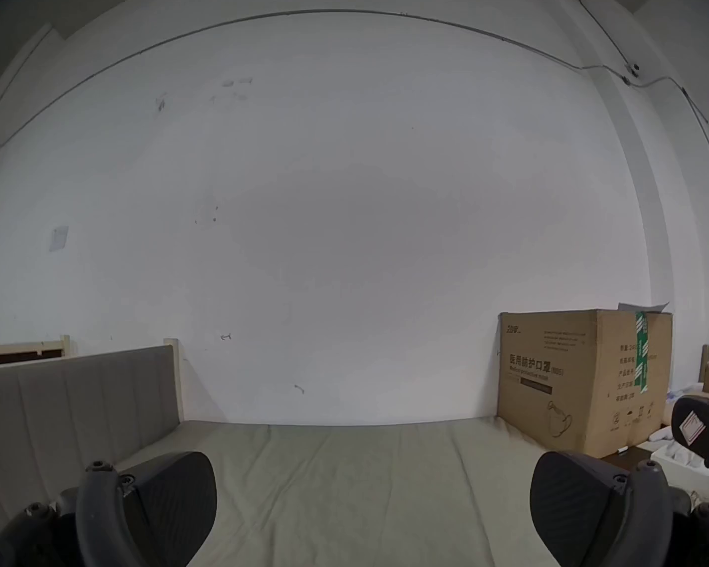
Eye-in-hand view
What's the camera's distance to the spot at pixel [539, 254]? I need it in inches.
50.5 in.
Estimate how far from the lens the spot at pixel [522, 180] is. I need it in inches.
52.8 in.
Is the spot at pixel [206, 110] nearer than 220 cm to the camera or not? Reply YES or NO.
YES.
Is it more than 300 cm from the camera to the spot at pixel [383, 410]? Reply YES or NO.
NO.
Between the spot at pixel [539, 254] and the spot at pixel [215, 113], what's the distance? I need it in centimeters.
192.6 cm.
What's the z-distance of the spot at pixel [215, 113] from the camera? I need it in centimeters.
132.6 cm.
